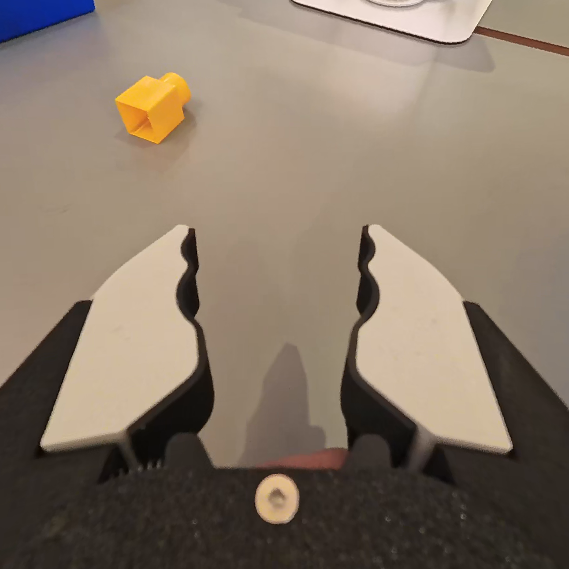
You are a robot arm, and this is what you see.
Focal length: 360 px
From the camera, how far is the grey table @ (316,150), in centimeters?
28.1
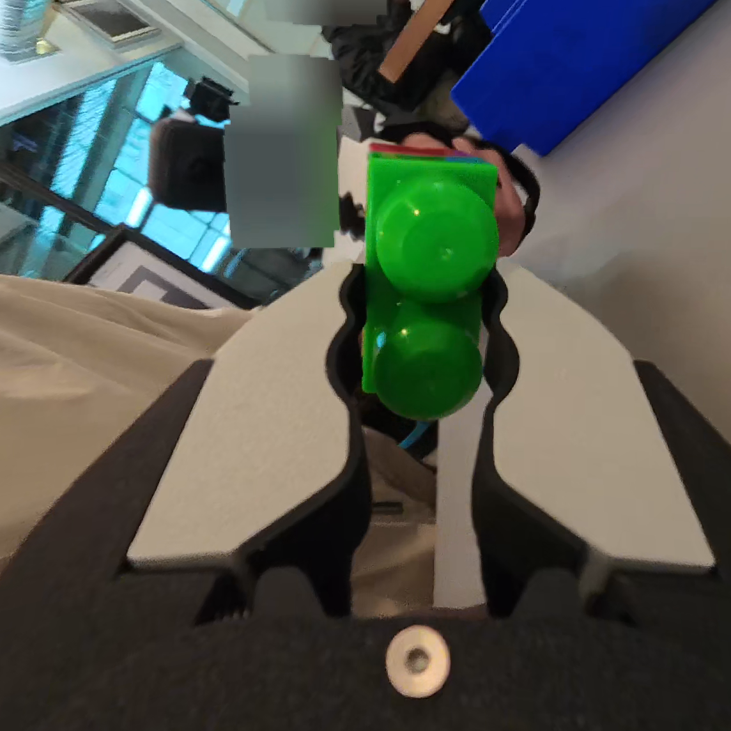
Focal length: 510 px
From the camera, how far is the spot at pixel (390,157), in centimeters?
12.0
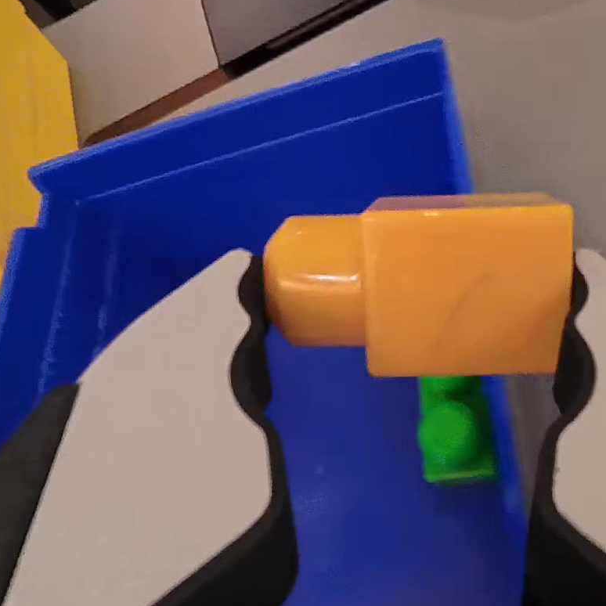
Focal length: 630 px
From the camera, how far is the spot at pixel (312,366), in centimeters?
34.0
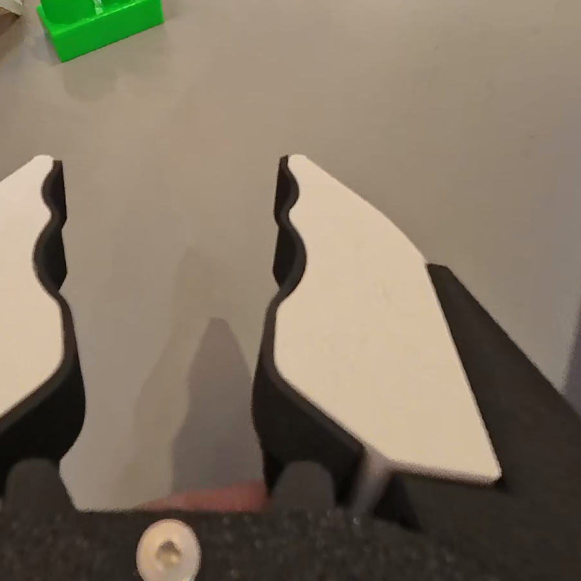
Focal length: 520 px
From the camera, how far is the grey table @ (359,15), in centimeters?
27.6
